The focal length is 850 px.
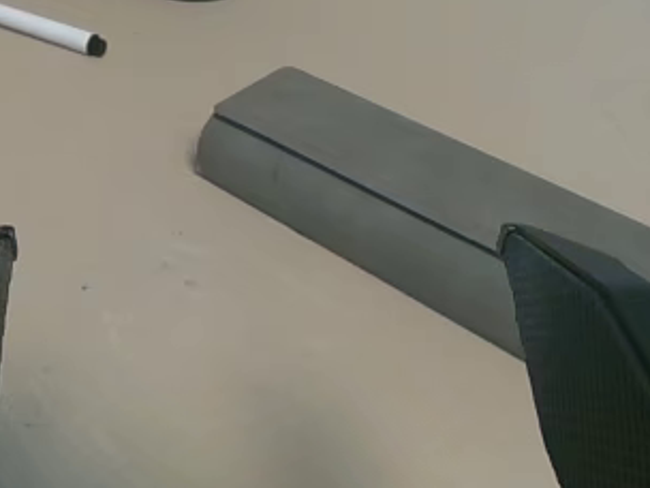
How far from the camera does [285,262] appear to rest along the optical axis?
28.7cm

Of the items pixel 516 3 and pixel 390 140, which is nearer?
pixel 390 140

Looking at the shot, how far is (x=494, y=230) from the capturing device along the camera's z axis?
0.895ft

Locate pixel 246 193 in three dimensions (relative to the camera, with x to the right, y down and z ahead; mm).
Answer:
(-29, -18, 306)

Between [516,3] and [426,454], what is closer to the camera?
[426,454]

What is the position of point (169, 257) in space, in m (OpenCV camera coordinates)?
(-0.052, 0.005, 0.280)

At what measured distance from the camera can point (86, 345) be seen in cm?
24.5

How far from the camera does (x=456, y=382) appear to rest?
260mm

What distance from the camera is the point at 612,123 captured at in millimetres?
390

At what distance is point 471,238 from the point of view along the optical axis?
26.8 centimetres

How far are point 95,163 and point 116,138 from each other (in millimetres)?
19

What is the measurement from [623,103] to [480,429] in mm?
214

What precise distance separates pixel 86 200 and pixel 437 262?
0.124m

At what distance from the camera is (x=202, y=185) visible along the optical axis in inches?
12.32

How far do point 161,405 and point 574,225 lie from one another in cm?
14.2

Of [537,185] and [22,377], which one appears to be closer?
[22,377]

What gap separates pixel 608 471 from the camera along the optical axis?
3.95 inches

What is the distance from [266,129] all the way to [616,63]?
0.717ft

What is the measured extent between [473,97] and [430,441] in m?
0.195

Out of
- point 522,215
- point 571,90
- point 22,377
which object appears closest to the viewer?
point 22,377

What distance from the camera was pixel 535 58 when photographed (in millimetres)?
427

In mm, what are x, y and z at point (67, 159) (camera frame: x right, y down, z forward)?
(-98, -32, 311)

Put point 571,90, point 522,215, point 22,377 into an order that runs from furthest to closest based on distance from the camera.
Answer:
point 571,90 → point 522,215 → point 22,377
